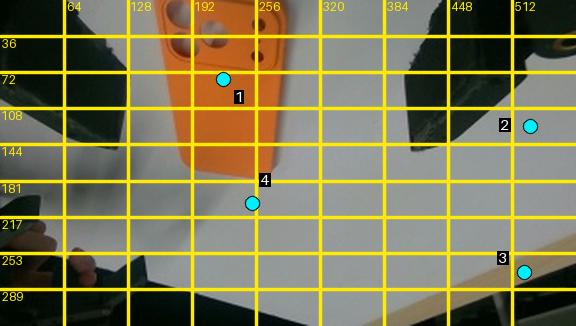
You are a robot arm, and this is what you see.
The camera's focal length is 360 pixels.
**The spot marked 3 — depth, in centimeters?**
43.2cm

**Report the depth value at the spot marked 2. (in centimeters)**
24.4cm

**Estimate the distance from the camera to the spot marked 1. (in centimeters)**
22.8cm

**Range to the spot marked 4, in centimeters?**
34.5cm

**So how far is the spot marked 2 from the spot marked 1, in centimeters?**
21.6cm

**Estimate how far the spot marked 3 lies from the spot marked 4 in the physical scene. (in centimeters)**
35.1cm

